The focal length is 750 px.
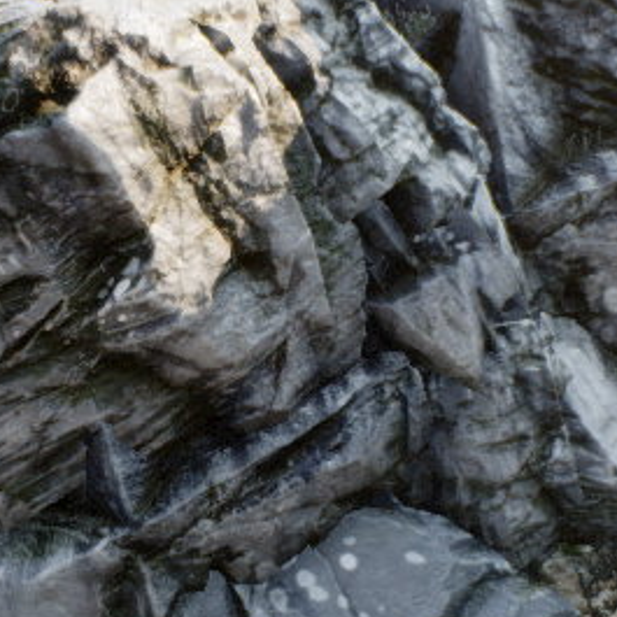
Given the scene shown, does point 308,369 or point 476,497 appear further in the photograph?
point 476,497

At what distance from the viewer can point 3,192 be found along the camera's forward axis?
18.3 ft

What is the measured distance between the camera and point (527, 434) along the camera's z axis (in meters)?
9.26

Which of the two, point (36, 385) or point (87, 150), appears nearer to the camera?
point (87, 150)

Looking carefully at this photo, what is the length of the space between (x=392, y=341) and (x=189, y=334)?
2871 mm

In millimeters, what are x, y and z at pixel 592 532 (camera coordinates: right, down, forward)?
(3517, 2864, 9903)

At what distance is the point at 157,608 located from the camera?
7.33 m

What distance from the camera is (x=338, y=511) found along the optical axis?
8643 mm

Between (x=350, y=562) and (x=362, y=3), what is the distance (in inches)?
251

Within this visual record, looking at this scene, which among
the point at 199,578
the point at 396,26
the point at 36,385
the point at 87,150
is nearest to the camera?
the point at 87,150

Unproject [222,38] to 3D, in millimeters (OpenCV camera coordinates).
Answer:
(-808, -2380, 6698)

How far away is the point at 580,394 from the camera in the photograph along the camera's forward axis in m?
9.93

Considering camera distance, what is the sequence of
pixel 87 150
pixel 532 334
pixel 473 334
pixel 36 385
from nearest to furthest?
pixel 87 150 < pixel 36 385 < pixel 473 334 < pixel 532 334

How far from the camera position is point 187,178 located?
6.48 meters

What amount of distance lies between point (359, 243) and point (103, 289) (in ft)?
9.67

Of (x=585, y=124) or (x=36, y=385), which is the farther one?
(x=585, y=124)

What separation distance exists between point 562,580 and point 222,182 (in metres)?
6.57

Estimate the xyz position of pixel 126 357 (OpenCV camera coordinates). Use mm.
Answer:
(-1706, 458, 6702)

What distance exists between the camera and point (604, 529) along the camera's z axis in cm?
989

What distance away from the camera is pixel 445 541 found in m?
8.85

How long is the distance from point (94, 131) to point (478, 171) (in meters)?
5.33

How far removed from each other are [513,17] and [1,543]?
8873mm

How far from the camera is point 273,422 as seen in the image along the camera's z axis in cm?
792
